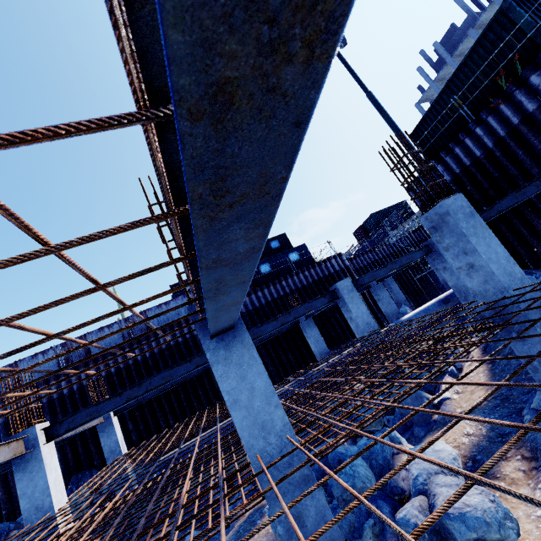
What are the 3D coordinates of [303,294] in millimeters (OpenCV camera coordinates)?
(2386, 1766, 19828)

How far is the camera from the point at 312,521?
9.90 ft

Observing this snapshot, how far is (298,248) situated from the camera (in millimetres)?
24031

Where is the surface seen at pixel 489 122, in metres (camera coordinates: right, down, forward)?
(8.25, -5.57, 10.22)

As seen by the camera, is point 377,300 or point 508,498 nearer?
point 508,498

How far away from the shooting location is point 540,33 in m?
8.89

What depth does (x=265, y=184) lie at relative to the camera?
2.75ft

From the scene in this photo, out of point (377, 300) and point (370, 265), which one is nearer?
point (377, 300)

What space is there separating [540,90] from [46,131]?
13.4 m

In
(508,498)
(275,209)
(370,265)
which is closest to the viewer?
(275,209)

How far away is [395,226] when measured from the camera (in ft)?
102

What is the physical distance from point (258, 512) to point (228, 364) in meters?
5.97

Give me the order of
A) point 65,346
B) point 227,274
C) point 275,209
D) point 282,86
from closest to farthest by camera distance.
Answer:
point 282,86, point 275,209, point 227,274, point 65,346

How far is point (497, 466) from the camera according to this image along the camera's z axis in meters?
5.18

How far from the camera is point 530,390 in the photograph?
6.33m

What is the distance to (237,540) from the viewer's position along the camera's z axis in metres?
6.12

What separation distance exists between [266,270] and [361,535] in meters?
18.7

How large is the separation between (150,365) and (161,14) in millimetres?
18532

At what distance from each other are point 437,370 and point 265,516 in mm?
6254

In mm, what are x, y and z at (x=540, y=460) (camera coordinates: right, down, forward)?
(4661, 3275, 4668)

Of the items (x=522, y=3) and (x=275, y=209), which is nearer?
(x=275, y=209)

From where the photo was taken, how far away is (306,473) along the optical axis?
317 cm

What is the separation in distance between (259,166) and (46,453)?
31.2ft
